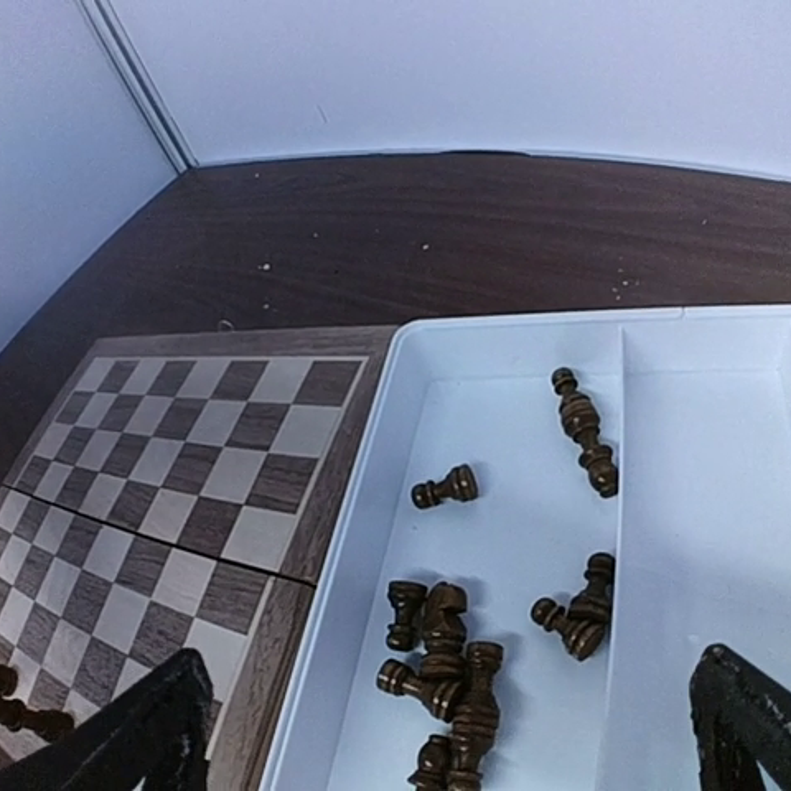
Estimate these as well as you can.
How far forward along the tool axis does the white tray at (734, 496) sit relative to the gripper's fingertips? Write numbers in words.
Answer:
one hundred eight millimetres
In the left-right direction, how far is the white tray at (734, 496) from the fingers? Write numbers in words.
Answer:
right one hundred sixteen millimetres
